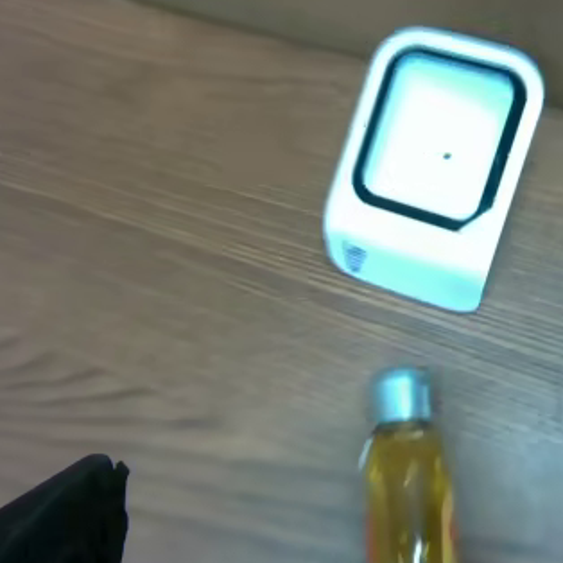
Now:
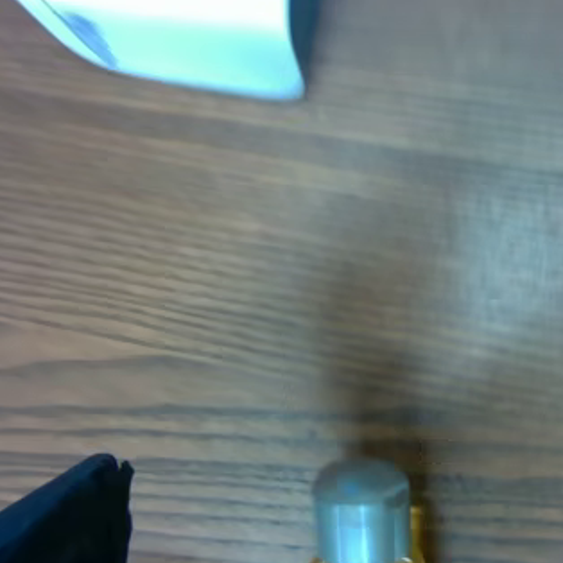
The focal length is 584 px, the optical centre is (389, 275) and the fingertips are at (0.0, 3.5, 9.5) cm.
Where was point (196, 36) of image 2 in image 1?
[431, 271]
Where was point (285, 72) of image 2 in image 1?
[472, 297]
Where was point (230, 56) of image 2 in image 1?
[439, 283]
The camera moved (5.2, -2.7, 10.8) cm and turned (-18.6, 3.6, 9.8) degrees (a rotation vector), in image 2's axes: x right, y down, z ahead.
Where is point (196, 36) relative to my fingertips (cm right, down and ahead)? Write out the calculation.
Same point in image 1: (431, 271)
Lens distortion: small
Without the rotation = (431, 271) rotated by (18.6, -3.6, -9.8) degrees = (377, 71)
Disparity in x = 377 - 196 = 181 px
Pixels from centre = 377 - 389 = -12 px
Depth = (focal length * move right - pixels from centre * move ahead) / disparity = (584 * 5.2 - (-12) * 10.8) / 181 = (3036.8 - (-129.6)) / 181 = 3166.4 / 181 = 17.5 cm
Right of the camera = (x - centre x) * depth / focal length = (196 - 389) * 17.5 / 584 = -5.8 cm
Down from the camera = (y - centre y) * depth / focal length = (36 - 275) * 17.5 / 584 = -7.2 cm
Offset = (right, down, depth) - fingertips = (-5.8, -7.2, 17.5) - (0.0, 3.5, 9.5) = (-5.8, -10.7, 8.0) cm
Would closing now pinch that exact spot? no
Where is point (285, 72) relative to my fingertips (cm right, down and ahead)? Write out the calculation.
Same point in image 1: (472, 297)
Lens distortion: small
Without the rotation = (472, 297) rotated by (18.6, -3.6, -9.8) degrees = (423, 92)
Disparity in x = 423 - 285 = 138 px
Pixels from centre = 423 - 389 = 34 px
Depth = (focal length * move right - pixels from centre * move ahead) / disparity = (584 * 5.2 - 34 * 10.8) / 138 = (3036.8 - 367.2) / 138 = 2669.6 / 138 = 19.3 cm
Right of the camera = (x - centre x) * depth / focal length = (285 - 389) * 19.3 / 584 = -3.4 cm
Down from the camera = (y - centre y) * depth / focal length = (72 - 275) * 19.3 / 584 = -6.7 cm
Offset = (right, down, depth) - fingertips = (-3.4, -6.7, 19.3) - (0.0, 3.5, 9.5) = (-3.4, -10.2, 9.8) cm
Would closing now pinch that exact spot? no
